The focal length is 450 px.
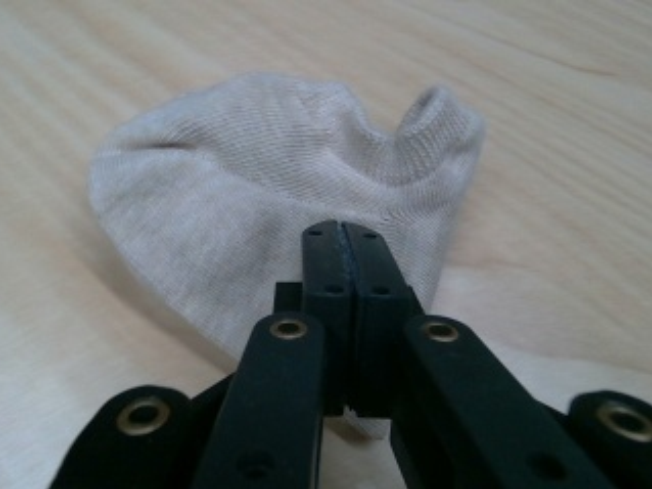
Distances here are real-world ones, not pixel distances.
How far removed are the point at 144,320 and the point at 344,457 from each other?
0.184 feet

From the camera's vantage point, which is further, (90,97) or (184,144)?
(90,97)

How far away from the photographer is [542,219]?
0.134m

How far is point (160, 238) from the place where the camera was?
0.099 meters

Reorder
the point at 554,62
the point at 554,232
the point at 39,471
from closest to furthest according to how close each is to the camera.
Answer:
the point at 39,471, the point at 554,232, the point at 554,62

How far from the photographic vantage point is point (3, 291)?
104mm

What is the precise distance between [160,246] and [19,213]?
1.90 inches

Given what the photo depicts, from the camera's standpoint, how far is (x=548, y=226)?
0.133 m

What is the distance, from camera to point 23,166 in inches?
4.75

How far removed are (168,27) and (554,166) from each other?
0.453ft

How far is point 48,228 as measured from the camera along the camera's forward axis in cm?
11.3

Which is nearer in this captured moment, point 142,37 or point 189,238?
point 189,238

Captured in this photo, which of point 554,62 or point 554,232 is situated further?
point 554,62

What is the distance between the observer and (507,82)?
0.523 feet

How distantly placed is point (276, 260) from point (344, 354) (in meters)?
0.034

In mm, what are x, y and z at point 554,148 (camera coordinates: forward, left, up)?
(148, -74, 31)

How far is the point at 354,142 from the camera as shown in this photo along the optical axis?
0.116 m

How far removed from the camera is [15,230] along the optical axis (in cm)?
11.2

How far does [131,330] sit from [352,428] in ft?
0.184

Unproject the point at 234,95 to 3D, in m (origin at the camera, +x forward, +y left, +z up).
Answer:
(0.116, 0.024, 0.039)

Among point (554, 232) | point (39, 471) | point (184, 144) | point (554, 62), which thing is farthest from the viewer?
point (554, 62)

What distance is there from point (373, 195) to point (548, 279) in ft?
0.181

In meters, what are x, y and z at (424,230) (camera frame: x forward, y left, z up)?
(0.109, -0.024, 0.003)
